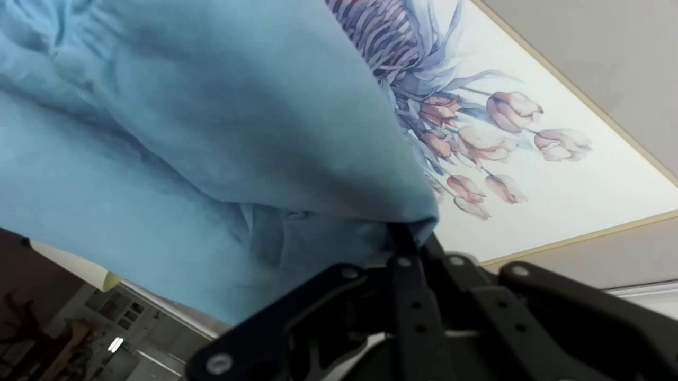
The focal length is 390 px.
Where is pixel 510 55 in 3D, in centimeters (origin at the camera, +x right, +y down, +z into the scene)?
(14.2, -11.5, 32.7)

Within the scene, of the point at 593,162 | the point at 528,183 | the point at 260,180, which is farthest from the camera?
the point at 528,183

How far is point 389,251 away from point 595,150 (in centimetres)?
29.5

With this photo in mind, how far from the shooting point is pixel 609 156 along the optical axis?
1.148 feet

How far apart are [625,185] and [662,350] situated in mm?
337

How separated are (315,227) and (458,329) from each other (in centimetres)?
7.5

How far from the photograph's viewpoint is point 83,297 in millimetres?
4221

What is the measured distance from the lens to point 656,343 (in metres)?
0.09

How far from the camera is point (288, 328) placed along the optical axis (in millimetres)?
94

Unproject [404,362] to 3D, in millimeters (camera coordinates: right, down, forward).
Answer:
(12, 33, 75)

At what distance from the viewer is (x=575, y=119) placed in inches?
13.39

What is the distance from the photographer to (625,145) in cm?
33.6

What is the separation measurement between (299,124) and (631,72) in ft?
0.95

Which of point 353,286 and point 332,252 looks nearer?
point 353,286

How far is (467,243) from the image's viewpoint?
0.54 meters

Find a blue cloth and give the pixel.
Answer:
(228, 121)

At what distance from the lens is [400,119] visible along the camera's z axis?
0.43 m

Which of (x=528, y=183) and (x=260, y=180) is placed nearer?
(x=260, y=180)
